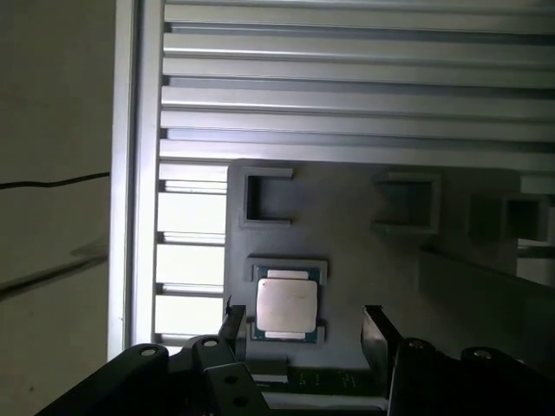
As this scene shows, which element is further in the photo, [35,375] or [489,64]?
[35,375]

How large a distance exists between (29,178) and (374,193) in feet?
3.937

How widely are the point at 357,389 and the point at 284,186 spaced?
151 mm

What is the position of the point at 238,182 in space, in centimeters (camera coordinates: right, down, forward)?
(-3.0, -2.2, 25.3)

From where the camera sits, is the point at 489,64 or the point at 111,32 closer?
the point at 489,64

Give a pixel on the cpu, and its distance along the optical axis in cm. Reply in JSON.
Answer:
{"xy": [286, 305], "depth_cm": 23.9}

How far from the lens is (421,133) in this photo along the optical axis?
25.6 centimetres

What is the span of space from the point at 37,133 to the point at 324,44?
3.783 ft

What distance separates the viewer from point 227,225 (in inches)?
9.97

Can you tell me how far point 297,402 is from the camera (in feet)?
0.821

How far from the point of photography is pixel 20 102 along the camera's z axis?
3.526 feet

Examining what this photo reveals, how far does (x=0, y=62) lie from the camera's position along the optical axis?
107.3cm

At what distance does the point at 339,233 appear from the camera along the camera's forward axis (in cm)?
25.2

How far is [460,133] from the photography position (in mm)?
255

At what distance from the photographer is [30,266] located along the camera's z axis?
1092 millimetres

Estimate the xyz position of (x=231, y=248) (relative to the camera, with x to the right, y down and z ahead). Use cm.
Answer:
(-3.5, 2.7, 25.3)

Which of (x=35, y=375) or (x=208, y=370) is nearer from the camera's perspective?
(x=208, y=370)

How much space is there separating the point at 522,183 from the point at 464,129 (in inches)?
2.36
